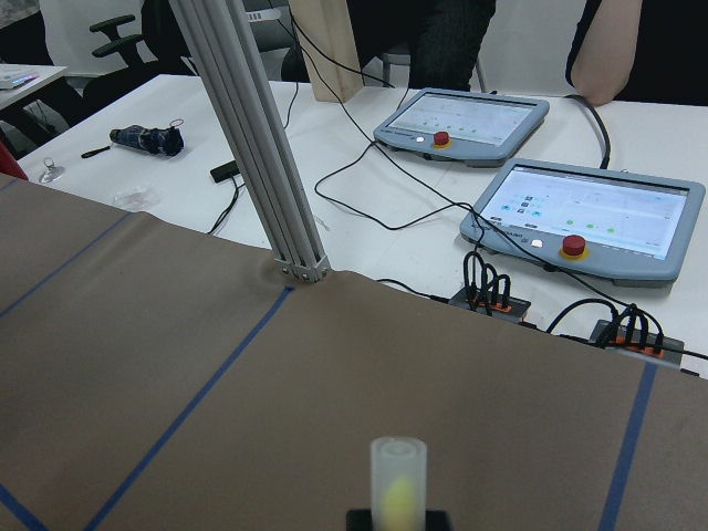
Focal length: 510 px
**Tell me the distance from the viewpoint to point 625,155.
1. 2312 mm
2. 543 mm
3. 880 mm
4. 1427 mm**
3.

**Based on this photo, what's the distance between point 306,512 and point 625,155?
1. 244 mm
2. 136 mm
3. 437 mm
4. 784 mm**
4.

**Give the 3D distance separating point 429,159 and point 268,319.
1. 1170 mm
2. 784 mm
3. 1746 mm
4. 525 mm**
4.

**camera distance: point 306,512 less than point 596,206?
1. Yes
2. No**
1.

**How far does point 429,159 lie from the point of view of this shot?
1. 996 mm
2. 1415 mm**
1.

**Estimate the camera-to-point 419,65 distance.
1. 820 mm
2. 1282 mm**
2.

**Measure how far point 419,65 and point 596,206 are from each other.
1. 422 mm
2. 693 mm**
2.

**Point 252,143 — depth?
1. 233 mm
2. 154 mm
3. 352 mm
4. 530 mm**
4.

